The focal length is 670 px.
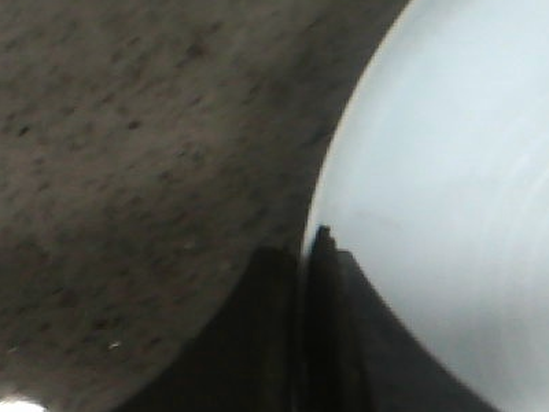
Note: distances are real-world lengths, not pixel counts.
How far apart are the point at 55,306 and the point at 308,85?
0.271 ft

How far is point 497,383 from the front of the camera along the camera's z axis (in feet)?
0.56

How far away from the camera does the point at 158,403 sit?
0.07m

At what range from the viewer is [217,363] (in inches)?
3.28

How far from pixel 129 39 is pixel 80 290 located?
6.2cm

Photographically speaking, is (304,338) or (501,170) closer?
(304,338)

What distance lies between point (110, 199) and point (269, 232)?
0.132 ft

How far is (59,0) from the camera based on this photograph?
0.17m

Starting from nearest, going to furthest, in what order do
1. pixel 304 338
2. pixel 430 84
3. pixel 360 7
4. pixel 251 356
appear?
pixel 251 356 < pixel 304 338 < pixel 430 84 < pixel 360 7

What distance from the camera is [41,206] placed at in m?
0.16

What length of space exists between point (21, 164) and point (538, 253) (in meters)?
0.13

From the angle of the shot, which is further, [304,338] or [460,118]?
[460,118]

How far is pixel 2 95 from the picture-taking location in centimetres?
16.3

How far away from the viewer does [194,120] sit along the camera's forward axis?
0.17 meters

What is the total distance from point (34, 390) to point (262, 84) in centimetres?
9.1

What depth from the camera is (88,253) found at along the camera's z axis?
0.17m

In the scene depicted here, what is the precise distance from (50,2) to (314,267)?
0.326 feet

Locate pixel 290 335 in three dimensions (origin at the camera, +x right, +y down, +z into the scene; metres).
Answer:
(0.002, 0.019, 0.099)

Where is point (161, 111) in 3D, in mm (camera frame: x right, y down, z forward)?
(-28, -24, 169)

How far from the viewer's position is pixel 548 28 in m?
0.17

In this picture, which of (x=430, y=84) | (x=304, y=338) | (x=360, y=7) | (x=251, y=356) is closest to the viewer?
(x=251, y=356)

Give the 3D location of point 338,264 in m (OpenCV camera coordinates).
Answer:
(0.011, 0.010, 0.114)

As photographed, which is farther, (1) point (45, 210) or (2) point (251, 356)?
(1) point (45, 210)
